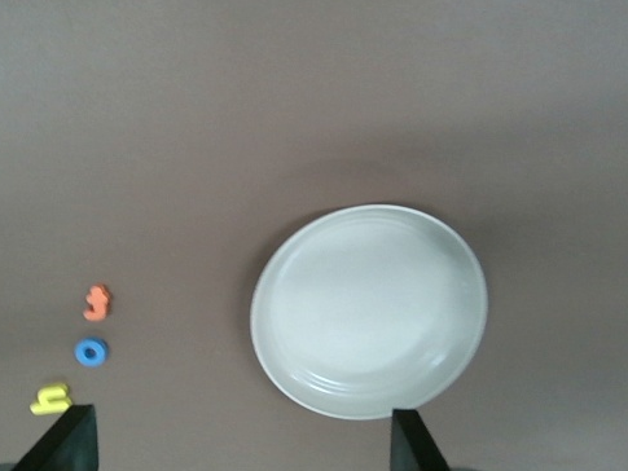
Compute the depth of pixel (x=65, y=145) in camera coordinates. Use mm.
372
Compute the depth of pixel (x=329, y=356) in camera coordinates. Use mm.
449
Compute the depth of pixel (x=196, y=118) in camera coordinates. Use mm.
378
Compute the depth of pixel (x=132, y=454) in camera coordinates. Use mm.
462
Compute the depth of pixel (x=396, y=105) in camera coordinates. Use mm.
394
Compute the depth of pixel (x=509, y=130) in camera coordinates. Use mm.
411
